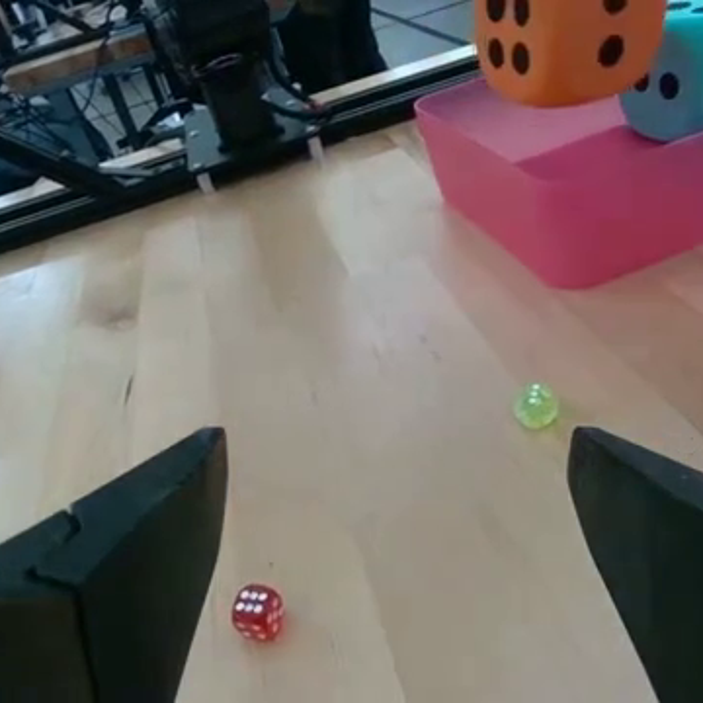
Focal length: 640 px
**If you guide a person sharing the camera's view toward the pink tray @ <594, 198> by clock directions, with 12 straight ahead, is it closer to 3 o'clock or 9 o'clock?
[A] 9 o'clock
[B] 3 o'clock**
[B] 3 o'clock

**If the pink tray @ <594, 198> gets towed away from the middle of the image, which side goes last, left or right?
[A] right
[B] left**
[B] left

